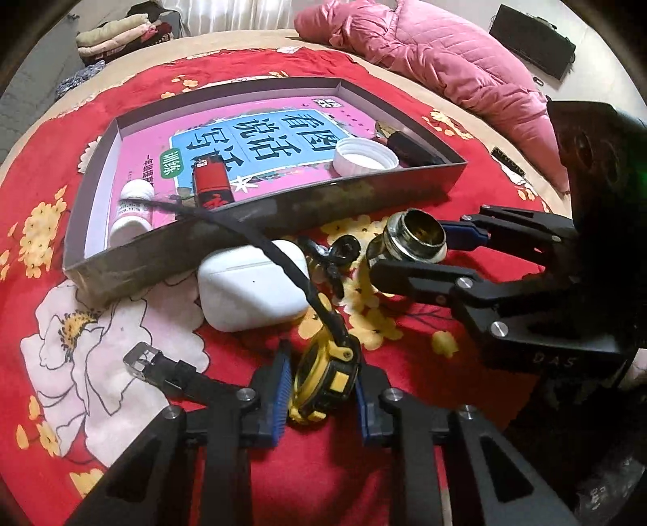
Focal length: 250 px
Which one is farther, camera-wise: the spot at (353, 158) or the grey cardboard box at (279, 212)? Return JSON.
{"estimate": "spot at (353, 158)"}
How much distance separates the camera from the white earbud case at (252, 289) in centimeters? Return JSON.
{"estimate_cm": 11.8}
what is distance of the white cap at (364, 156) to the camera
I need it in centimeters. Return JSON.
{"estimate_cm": 19.0}
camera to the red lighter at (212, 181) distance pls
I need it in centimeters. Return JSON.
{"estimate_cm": 13.8}
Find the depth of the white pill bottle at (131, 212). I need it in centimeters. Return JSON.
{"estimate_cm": 9.8}
